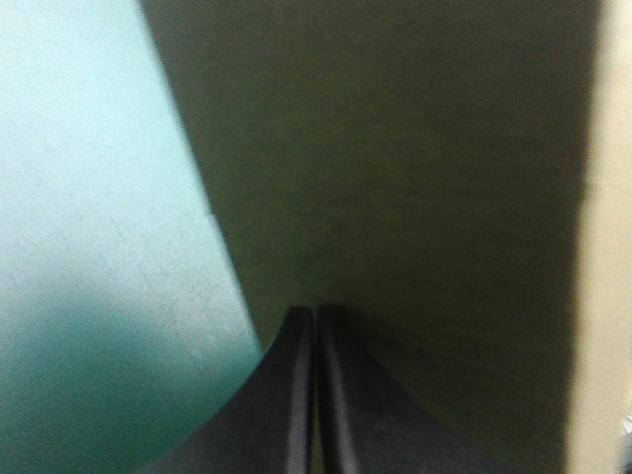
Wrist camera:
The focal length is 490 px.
Range to the box near <395, 178> (cm)? Tell me briefly.
=> 9.0 centimetres from the camera.
Taking the point at <346, 407> as the closer one, how much farther is the tabletop near <80, 197> (cm)? Tell me briefly.
=> Roughly 31.1 centimetres.
quick q: the point at <427, 432> farther from cam than the point at <135, 264>? Return a boolean.
=> False
How much distance separates the camera from the point at <491, 25> (cm)? Tell me briefly.
=> Close to 6.8 centimetres.
the point at <227, 355> further than 80 centimetres from cam
Return a boolean.
=> False
What distance is the point at <218, 309> from the camera at (cm)? Answer in a sentence.
=> The camera is 44.0 centimetres from the point at <218, 309>.
